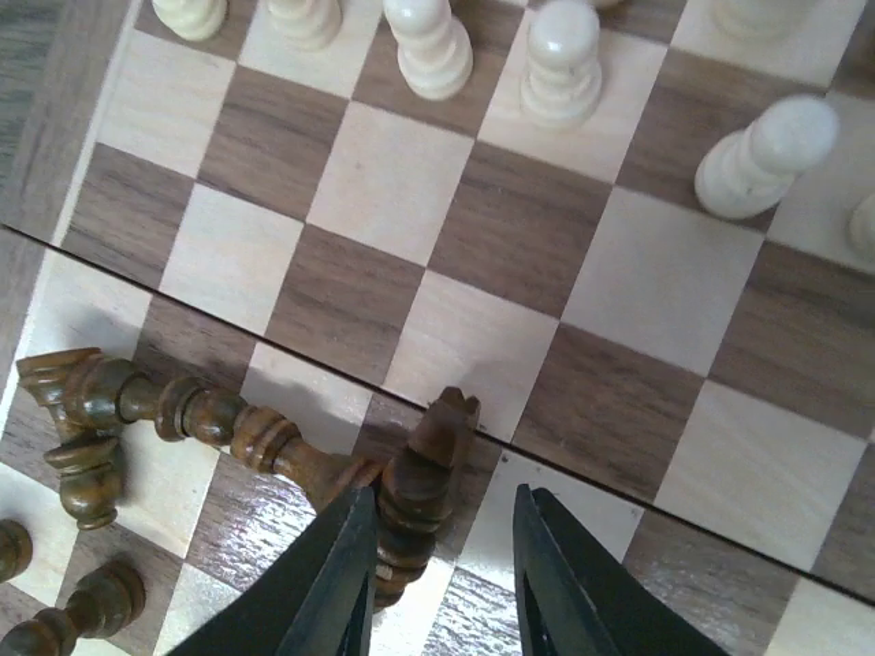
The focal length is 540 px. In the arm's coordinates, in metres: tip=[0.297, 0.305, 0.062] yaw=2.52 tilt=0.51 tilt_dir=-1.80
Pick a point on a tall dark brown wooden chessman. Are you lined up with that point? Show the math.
Tall dark brown wooden chessman: at (107, 600)
Spot straight below the gripper: (449, 511)
Error right in the picture: about -0.082 m
Error up in the picture: about -0.029 m
Picture right, in the arm's axes = (cos(yaw), sin(yaw)) = (cos(2.52), sin(2.52)) = (-0.813, 0.582)
Picture up, in the arm's axes = (-sin(yaw), cos(yaw)) = (-0.582, -0.813)
Move = error right * picture right + error up * picture up = -0.082 * (-0.813, 0.582) + (-0.029) * (-0.582, -0.813) = (0.084, -0.024) m
Target = tip + move = (0.297, 0.305) + (0.084, -0.024) = (0.381, 0.281) m
Length of the move = sqrt(0.084^2 + (-0.024)^2) = 0.087 m
Lined up (within 0.02 m)? 0.087 >= 0.02, so no
